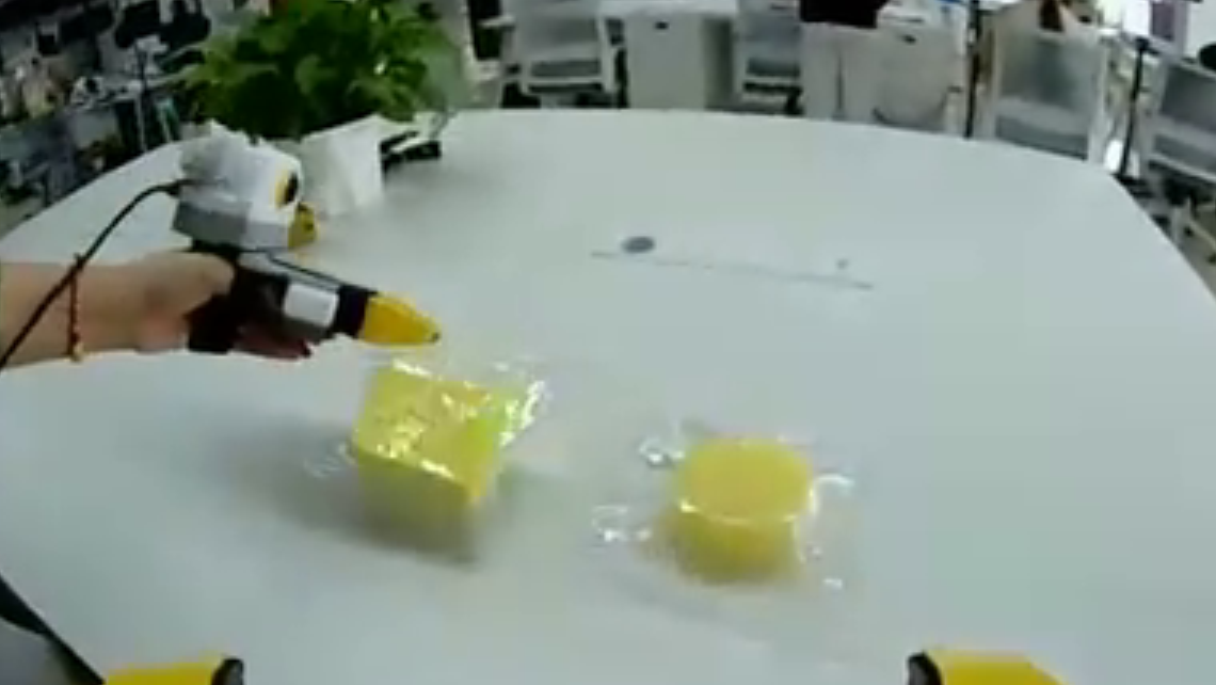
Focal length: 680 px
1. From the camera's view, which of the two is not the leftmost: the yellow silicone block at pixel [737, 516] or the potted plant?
The yellow silicone block.
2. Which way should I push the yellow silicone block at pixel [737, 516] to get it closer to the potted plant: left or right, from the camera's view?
Left.
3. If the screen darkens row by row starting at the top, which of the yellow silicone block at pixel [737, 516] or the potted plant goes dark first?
The potted plant.
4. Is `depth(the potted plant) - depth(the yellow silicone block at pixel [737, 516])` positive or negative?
Positive.
